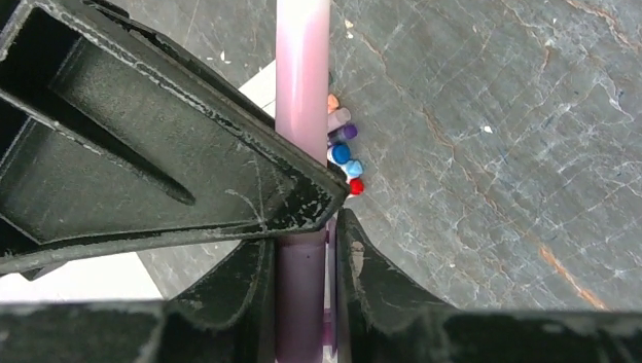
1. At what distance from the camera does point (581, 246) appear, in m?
0.259
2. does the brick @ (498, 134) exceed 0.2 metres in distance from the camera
Not in frame.
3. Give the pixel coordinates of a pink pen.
(302, 46)
